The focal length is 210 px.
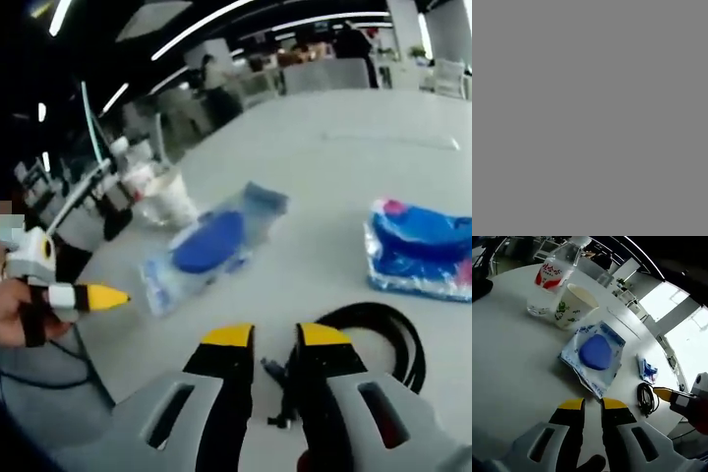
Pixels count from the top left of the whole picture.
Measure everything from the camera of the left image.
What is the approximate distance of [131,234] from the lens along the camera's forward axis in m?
0.416

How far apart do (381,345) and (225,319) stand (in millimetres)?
145

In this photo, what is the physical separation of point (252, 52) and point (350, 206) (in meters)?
3.640

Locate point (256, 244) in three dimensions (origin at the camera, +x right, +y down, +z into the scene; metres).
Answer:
(0.024, 0.010, 0.245)

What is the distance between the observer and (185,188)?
0.451 m

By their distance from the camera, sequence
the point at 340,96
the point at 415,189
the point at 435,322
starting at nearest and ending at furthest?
the point at 435,322
the point at 415,189
the point at 340,96

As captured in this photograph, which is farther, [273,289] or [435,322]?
[273,289]

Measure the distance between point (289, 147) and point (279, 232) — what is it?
0.779 ft

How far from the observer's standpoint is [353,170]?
0.267 metres

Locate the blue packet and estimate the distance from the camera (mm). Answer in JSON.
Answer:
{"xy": [426, 251], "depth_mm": 128}

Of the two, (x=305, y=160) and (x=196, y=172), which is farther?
(x=196, y=172)

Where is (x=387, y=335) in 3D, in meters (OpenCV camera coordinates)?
(0.113, 0.080, 0.116)

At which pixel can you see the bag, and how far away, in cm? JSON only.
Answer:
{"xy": [205, 246], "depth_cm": 26.5}

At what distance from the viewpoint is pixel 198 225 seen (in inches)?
12.30

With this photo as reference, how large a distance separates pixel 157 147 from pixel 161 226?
4.250 ft

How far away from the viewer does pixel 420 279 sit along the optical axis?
4.97 inches

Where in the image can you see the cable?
(396,336)

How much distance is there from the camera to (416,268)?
132 millimetres

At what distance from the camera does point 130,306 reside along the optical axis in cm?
26.4

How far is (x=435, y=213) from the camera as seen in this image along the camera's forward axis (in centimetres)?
15.0
